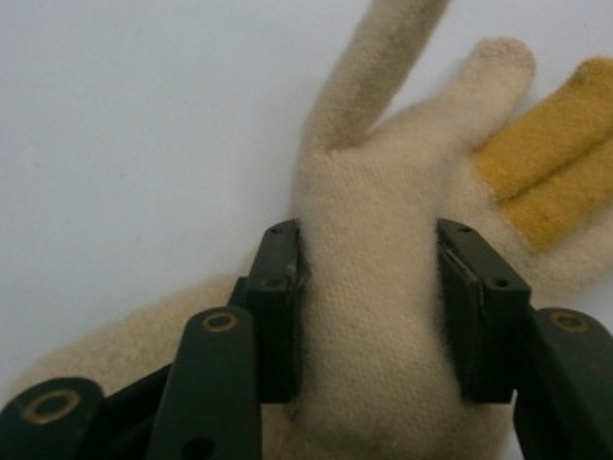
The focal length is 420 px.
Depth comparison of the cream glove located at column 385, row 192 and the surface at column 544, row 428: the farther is the cream glove located at column 385, row 192.
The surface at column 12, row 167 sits 0.13 m from the camera.
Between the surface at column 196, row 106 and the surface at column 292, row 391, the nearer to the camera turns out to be the surface at column 292, row 391.
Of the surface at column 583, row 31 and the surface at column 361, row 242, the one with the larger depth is the surface at column 583, row 31.
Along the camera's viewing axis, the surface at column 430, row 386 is 0.08 m out.
